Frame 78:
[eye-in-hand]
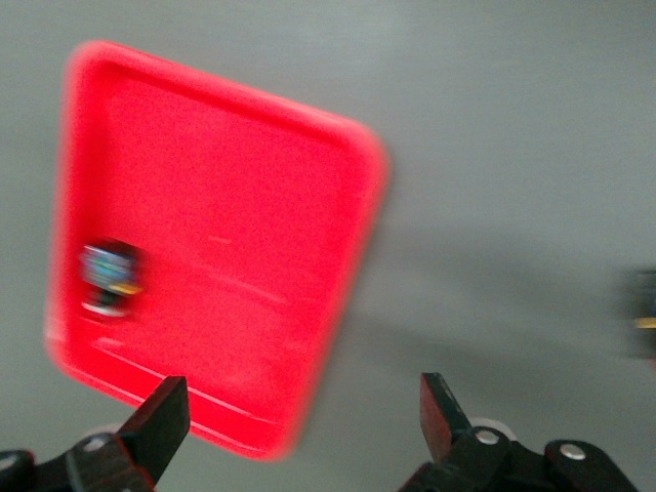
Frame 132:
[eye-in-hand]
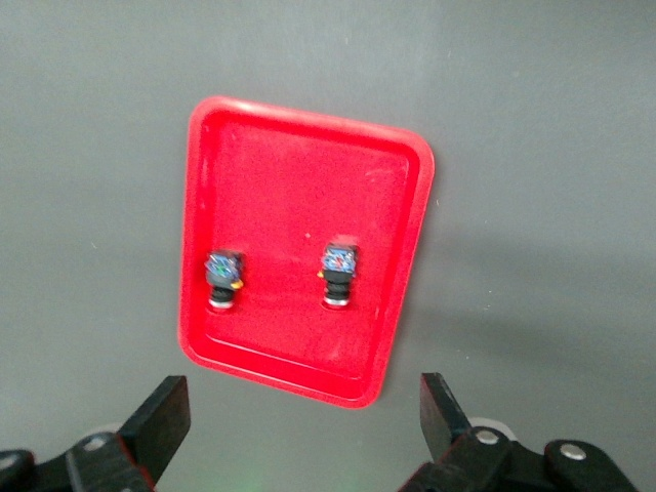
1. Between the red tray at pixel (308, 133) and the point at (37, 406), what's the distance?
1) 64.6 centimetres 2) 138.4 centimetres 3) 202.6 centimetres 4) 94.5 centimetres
1
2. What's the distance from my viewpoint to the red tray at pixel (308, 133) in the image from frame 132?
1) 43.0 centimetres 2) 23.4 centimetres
1
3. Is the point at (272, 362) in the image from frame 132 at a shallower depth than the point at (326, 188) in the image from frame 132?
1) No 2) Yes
1
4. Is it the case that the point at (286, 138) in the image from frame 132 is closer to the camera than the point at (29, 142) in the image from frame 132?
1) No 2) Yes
2
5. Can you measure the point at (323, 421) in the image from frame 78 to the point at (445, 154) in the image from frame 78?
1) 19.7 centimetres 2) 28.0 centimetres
2
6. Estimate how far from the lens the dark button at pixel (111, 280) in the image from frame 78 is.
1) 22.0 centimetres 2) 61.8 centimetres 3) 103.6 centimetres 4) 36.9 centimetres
4
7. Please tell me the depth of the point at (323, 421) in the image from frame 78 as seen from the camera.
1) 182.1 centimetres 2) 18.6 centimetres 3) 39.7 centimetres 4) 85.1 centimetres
3
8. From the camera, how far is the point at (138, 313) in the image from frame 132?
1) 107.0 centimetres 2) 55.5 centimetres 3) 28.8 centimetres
2
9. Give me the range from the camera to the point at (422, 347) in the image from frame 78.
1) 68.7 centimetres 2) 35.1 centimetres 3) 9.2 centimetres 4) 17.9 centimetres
2
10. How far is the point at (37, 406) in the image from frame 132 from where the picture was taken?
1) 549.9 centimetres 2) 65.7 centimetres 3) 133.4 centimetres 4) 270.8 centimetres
2
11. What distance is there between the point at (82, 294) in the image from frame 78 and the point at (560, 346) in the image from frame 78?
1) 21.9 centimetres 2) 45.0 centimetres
2
